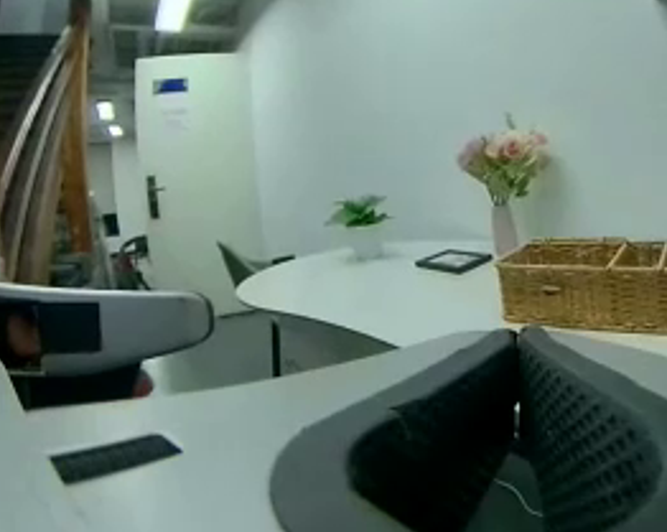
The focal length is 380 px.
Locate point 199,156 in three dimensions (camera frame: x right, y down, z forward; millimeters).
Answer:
(-1139, -837, 3336)

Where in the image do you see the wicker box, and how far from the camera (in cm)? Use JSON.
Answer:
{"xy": [609, 283], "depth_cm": 41.5}

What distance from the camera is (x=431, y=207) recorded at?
1.297 m

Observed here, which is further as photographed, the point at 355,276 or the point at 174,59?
the point at 174,59

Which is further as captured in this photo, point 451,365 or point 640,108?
point 640,108

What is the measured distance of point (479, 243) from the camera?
107.3 centimetres

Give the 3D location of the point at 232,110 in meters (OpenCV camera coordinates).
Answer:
(-0.900, -1.220, 3.254)

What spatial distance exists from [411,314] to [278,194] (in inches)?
89.17

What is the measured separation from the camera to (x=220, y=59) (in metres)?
3.175

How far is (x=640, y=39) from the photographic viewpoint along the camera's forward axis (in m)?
0.508

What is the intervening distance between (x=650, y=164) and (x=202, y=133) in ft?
10.955

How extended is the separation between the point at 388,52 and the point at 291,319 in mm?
1049

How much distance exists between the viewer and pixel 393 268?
1014mm

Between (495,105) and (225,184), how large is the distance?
2.807m

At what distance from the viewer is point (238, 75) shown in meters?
3.198

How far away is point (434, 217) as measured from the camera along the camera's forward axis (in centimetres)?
129.6

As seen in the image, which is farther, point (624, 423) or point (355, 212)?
point (355, 212)

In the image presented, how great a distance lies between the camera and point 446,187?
1196 mm
